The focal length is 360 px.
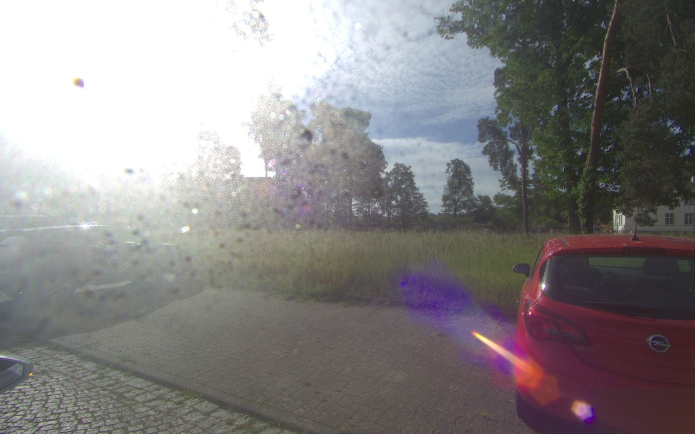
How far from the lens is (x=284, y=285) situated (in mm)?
8543

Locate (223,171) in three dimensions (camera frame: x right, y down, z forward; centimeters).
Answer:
(-2382, -962, 6776)

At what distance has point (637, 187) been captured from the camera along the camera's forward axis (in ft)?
55.0

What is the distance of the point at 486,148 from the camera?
44.4m

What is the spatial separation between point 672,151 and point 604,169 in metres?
6.93

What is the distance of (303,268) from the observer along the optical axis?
926 centimetres

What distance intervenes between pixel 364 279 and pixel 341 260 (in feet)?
3.74

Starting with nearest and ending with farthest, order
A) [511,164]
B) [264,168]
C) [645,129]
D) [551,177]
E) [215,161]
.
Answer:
[645,129] → [551,177] → [511,164] → [264,168] → [215,161]

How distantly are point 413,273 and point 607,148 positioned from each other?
19445 mm

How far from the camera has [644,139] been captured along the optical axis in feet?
52.5

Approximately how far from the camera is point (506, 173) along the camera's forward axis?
43.1 m

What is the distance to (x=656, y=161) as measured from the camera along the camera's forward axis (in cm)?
1743

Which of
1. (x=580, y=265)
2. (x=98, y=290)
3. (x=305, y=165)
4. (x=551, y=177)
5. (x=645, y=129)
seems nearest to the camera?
(x=580, y=265)

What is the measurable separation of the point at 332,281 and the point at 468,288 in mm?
3064

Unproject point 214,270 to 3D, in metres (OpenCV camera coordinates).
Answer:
(-3.80, 1.29, 10.14)

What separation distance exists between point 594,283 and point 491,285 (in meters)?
4.20

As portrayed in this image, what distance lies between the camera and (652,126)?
640 inches

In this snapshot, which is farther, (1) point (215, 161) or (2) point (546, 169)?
(1) point (215, 161)

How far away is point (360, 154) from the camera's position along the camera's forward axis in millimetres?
58235

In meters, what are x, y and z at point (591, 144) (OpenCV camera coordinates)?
(14.95, -4.70, 21.84)

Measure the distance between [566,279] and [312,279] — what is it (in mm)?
6432

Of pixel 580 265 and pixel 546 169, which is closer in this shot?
pixel 580 265

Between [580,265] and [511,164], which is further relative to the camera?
[511,164]
